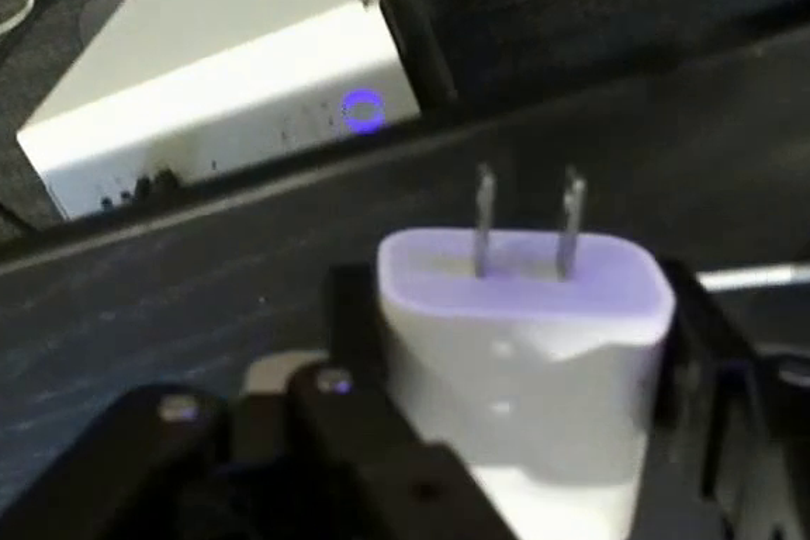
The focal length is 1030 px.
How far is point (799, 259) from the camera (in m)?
0.233
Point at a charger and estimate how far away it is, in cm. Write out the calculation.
Position in the image: (526, 312)
Edge pixels: (430, 228), (642, 461)
Apparent span = √((642 - 430)² + (461 - 228)²) = 315 px
Real span ≈ 4.8 cm
Depth = focal length × real span / apparent span = 1030 × 4.8 / 315 = 15.7 cm
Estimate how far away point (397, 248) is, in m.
0.163
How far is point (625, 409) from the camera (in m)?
0.151
